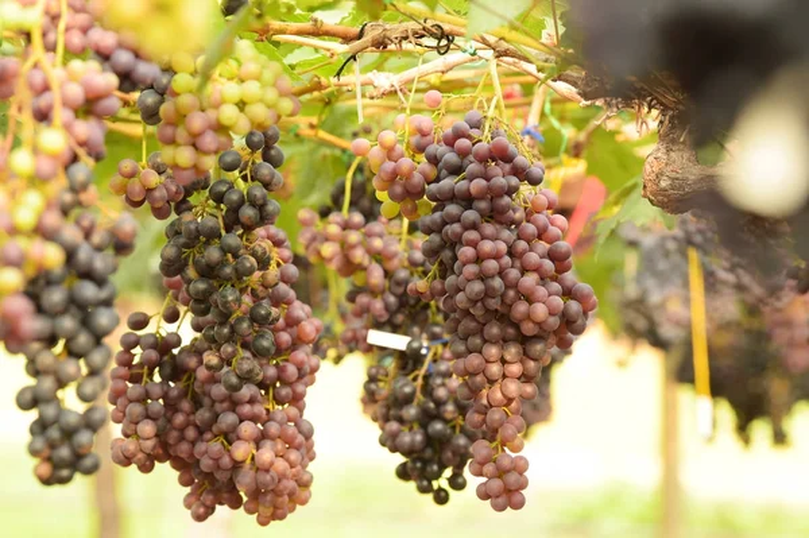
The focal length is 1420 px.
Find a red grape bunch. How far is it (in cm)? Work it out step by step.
Pixel: (227, 355)
Edges: (206, 517), (247, 132)
Size in the image = sqrt((247 - 206)^2 + (517 - 132)^2) = 387 px
Physical size ≈ 32.1 cm
Distance from the camera = focal length * physical size / size in the image = 1420 * 32.1 / 387 = 117.8 cm
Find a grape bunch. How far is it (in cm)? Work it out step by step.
Pixel: (498, 286)
Edges: (479, 113), (517, 507)
Size in the image = sqrt((517 - 479)^2 + (507 - 113)^2) = 396 px
Physical size ≈ 31.9 cm
Distance from the camera = focal length * physical size / size in the image = 1420 * 31.9 / 396 = 114.4 cm
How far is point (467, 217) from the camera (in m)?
1.126
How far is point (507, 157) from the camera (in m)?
1.134
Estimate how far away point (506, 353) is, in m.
1.141
